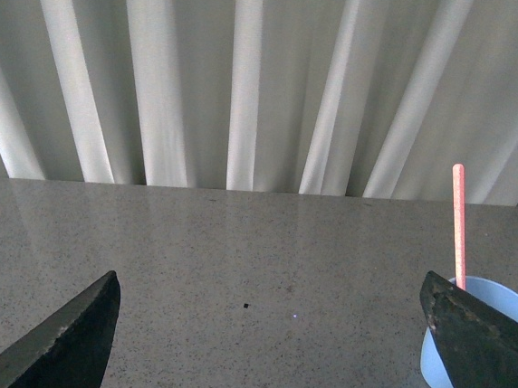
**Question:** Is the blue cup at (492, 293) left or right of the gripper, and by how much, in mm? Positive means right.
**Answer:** 233

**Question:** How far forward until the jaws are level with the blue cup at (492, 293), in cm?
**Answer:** 17

